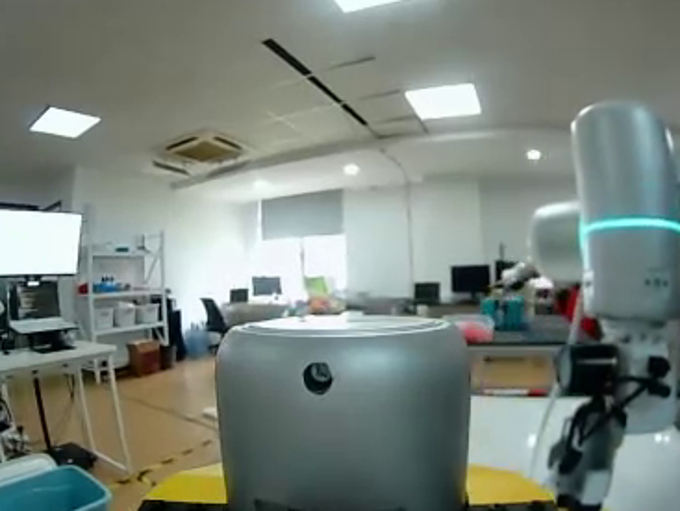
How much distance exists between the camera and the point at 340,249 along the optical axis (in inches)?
212.43

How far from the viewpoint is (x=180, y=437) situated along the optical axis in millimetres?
2307

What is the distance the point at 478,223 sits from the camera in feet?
15.85

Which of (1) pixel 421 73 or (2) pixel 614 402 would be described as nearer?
(2) pixel 614 402

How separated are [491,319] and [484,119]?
8.417ft

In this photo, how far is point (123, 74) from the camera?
2.44 meters

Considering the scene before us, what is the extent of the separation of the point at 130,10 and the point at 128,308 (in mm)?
3534

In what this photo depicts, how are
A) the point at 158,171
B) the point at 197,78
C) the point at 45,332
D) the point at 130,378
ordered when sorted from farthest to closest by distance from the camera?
the point at 158,171, the point at 130,378, the point at 197,78, the point at 45,332

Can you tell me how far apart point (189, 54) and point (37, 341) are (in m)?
2.08

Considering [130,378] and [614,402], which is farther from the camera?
[130,378]

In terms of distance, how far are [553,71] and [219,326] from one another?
16.596ft

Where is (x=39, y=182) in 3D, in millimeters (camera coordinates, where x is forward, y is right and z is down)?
(4257, -4188, -1156)

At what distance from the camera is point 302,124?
12.768ft

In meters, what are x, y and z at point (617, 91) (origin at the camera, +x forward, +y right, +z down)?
(2.592, 2.385, -1.527)

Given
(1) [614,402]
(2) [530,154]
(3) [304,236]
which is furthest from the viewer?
(3) [304,236]

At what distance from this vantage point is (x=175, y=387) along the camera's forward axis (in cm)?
356.5

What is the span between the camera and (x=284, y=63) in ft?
8.76

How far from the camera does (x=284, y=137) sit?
13.887 ft

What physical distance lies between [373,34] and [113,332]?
4261 mm

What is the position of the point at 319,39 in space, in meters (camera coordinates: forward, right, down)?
(2.383, -0.149, -1.475)

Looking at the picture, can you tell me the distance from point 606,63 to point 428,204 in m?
3.07

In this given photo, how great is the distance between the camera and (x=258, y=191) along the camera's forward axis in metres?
5.74

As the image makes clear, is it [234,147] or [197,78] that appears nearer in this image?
[197,78]
